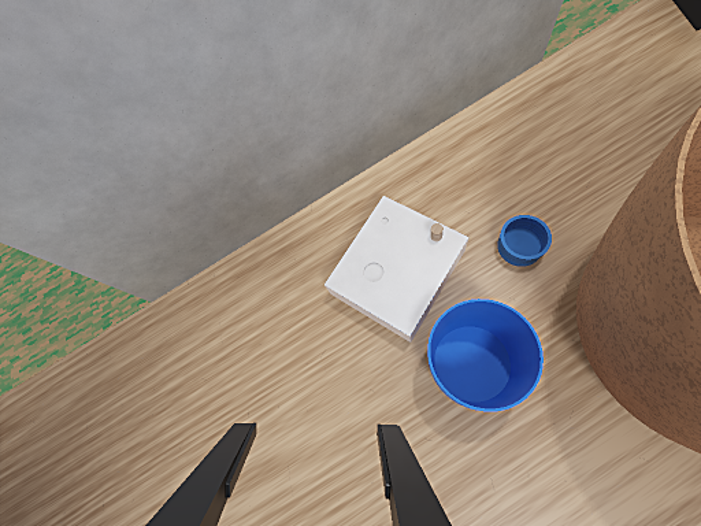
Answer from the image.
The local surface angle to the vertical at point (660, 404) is 7 deg.
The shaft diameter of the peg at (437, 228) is 0.4 inches.
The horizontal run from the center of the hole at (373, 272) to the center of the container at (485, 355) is 4.6 inches.
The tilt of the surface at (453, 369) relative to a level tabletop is 0 deg.
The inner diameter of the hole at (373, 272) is 0.8 inches.
